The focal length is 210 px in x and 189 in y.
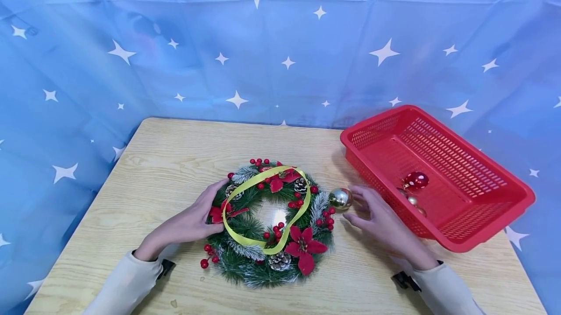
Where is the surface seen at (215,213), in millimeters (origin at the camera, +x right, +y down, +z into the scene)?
(-123, 130, 430)

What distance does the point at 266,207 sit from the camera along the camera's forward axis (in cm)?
51.0

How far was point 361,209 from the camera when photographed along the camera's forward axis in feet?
1.668

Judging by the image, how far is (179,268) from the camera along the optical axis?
17.15 inches

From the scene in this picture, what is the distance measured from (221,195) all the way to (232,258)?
0.146 meters

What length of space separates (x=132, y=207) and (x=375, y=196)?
22.28 inches

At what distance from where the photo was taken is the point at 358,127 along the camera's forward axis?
1.702 feet

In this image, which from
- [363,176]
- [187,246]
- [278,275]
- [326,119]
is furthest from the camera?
[326,119]

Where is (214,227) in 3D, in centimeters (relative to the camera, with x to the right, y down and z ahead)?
(-11.7, 15.1, 40.3)

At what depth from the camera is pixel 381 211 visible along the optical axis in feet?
1.355

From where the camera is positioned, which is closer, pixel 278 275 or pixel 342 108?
pixel 278 275

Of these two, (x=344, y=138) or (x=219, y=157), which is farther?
(x=219, y=157)

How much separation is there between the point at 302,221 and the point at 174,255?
11.48 inches

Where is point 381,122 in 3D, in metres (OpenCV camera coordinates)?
(0.288, -0.105, 0.558)

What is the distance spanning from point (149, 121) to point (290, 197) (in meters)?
0.529

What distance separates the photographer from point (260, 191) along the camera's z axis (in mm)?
507

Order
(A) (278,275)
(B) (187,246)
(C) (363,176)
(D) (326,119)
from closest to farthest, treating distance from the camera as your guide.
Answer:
(A) (278,275) < (B) (187,246) < (C) (363,176) < (D) (326,119)

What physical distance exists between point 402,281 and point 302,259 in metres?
0.200

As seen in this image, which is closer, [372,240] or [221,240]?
[221,240]

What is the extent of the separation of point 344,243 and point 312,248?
0.353ft

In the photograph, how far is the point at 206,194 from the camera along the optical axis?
0.432 metres

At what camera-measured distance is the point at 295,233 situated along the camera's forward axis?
0.409m

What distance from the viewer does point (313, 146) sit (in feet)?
2.035
